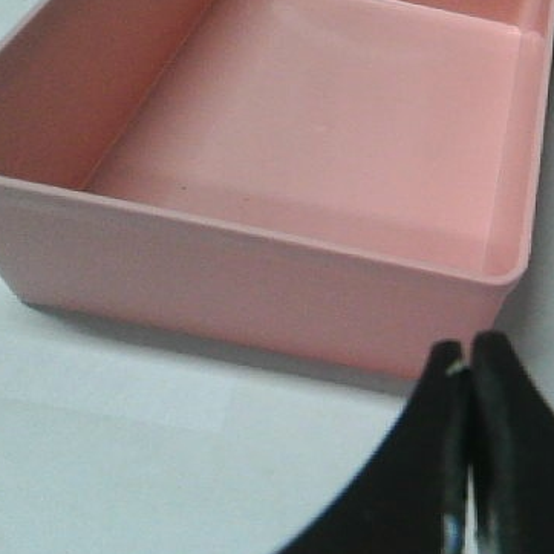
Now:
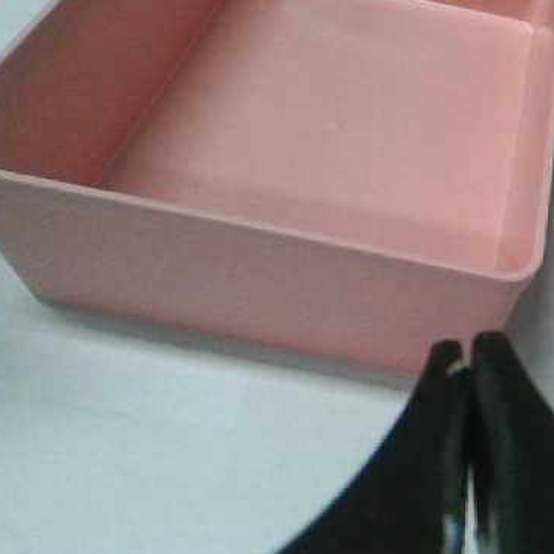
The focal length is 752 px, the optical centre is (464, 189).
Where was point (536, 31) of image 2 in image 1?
[524, 35]
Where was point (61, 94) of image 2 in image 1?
[48, 96]
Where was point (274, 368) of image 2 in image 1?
[261, 371]
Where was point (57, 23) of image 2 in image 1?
[43, 26]
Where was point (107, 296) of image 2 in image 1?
[93, 299]
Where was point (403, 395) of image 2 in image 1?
[393, 398]
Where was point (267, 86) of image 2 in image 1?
[255, 89]
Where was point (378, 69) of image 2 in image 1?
[367, 72]
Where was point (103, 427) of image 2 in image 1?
[88, 431]
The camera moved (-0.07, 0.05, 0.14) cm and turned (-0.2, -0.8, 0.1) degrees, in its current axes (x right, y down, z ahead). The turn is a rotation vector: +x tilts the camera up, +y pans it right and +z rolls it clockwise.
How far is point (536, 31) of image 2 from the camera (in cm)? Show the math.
In image 1: (524, 35)
Lens distortion: small
Corrected for the turn = (524, 35) rotated by (0.2, 0.8, -0.1) degrees = (534, 32)
Parallax in x = 534 - 536 = -2 px, too small to triangulate
Estimated depth ≈ 55.1 cm
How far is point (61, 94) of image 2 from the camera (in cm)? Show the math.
In image 1: (48, 96)
Lens distortion: small
Corrected for the turn = (48, 96) rotated by (0.2, 0.8, -0.1) degrees = (61, 95)
Parallax in y = 95 - 94 = 1 px, too small to triangulate
Estimated depth ≈ 36.1 cm
